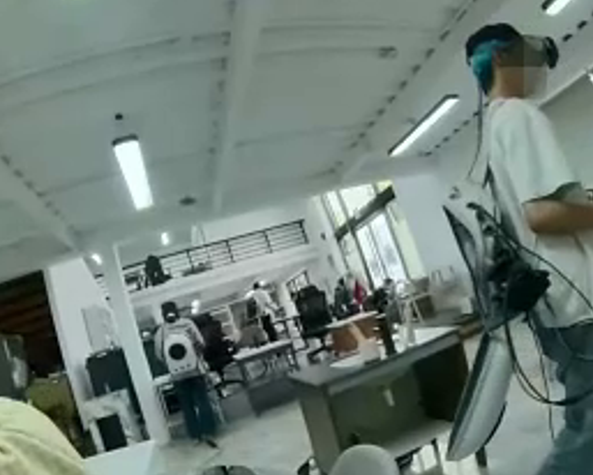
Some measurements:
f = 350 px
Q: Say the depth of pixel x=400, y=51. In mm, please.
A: 2946
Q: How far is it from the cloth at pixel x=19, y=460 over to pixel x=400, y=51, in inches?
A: 136.7
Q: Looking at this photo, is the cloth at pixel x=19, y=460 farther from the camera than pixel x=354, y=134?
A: No
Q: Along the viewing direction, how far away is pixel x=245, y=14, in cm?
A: 188.8
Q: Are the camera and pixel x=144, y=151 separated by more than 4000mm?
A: No
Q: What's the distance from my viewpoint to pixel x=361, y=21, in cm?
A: 247.3
